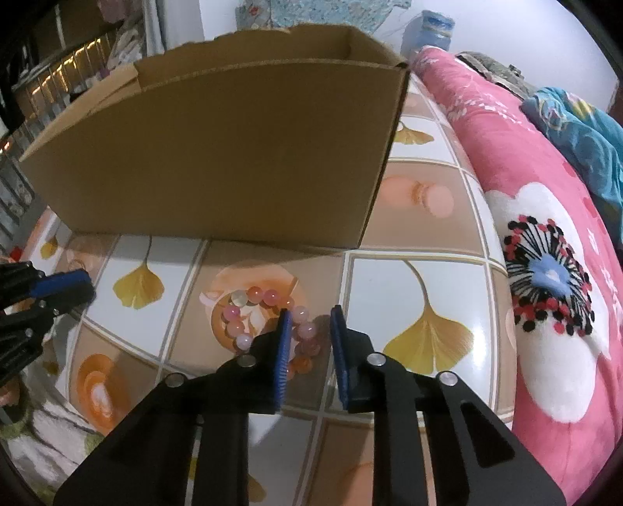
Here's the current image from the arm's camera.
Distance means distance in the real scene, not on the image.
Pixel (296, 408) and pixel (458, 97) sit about four hundred ninety-three millimetres from each other.
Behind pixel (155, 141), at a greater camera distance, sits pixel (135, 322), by forty-seven millimetres.
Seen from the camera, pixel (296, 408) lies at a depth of one hundred nine millimetres.
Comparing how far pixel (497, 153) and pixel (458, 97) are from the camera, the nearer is pixel (497, 153).
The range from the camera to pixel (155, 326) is one hundred thirty millimetres.
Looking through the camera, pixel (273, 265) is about one hundred fifty-two millimetres away.
